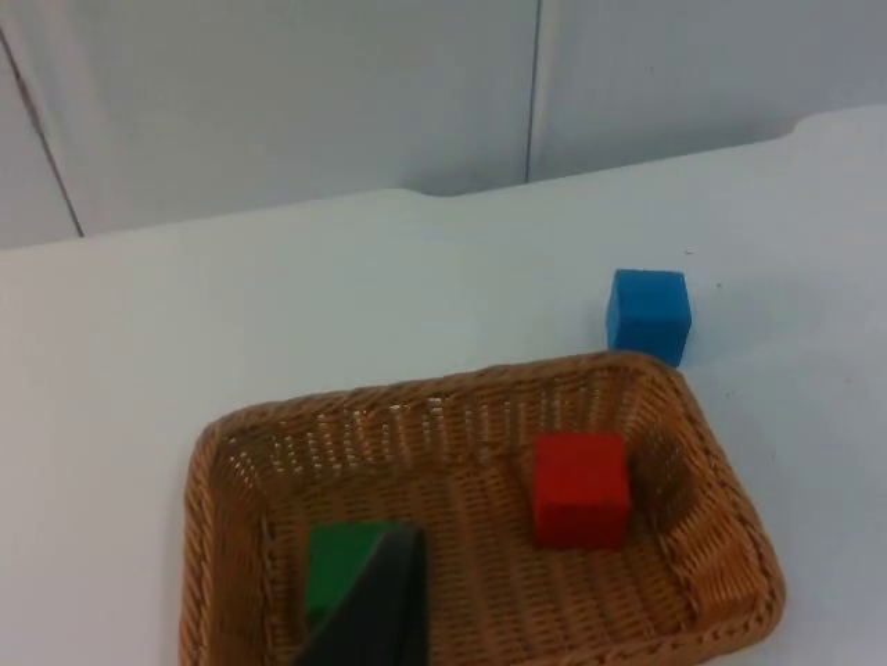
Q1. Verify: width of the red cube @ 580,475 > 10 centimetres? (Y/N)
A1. N

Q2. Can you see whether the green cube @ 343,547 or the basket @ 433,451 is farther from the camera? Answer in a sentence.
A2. Measured from the camera, the farther of the green cube @ 343,547 and the basket @ 433,451 is the basket.

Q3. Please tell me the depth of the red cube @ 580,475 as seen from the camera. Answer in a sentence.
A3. The red cube @ 580,475 appears at a camera distance of 46.7 centimetres.

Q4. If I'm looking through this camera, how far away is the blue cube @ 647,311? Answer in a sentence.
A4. The blue cube @ 647,311 sits 58.0 centimetres from the camera.

